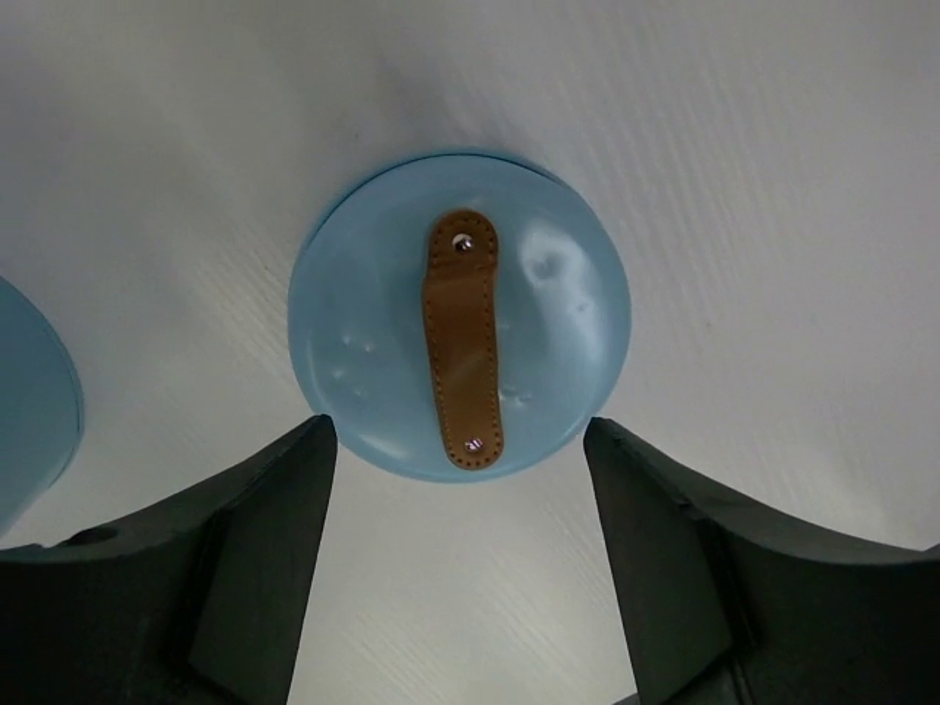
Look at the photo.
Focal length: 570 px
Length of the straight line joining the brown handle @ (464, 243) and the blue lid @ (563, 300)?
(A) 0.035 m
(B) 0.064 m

(A)

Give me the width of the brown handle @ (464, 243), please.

0.019 m

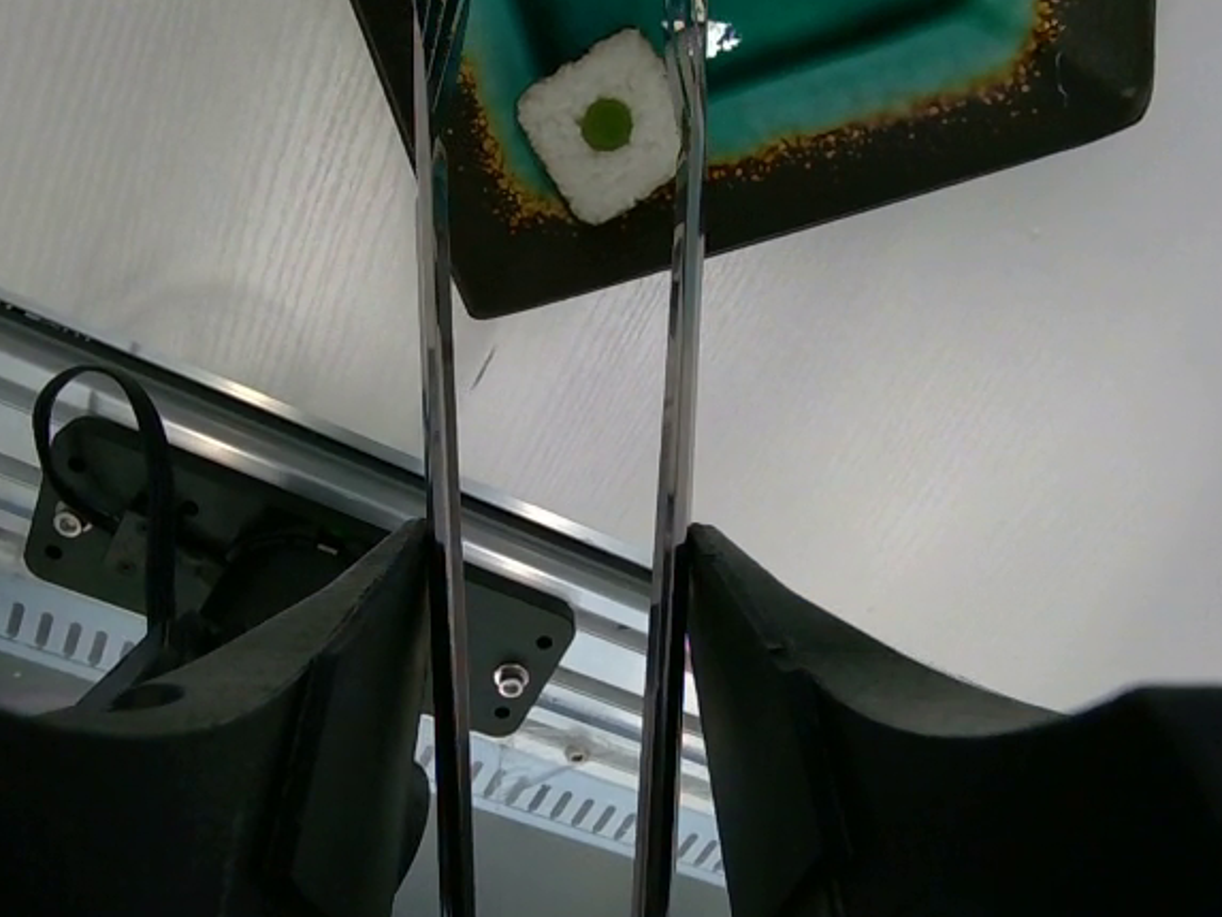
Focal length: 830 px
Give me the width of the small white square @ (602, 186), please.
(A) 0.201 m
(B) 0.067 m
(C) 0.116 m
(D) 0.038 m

(D)

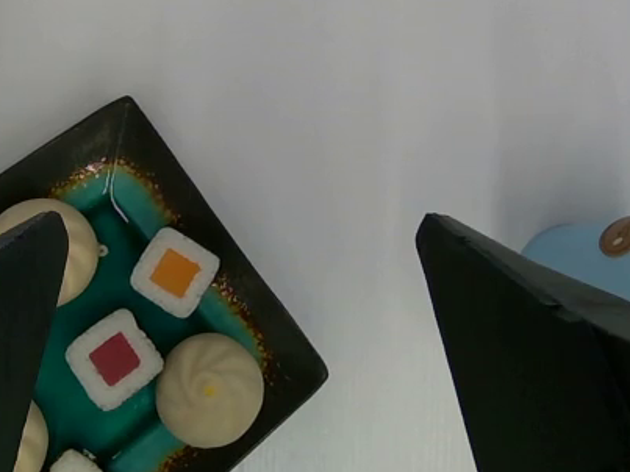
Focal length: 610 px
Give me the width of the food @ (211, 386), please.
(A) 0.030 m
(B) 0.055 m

(B)

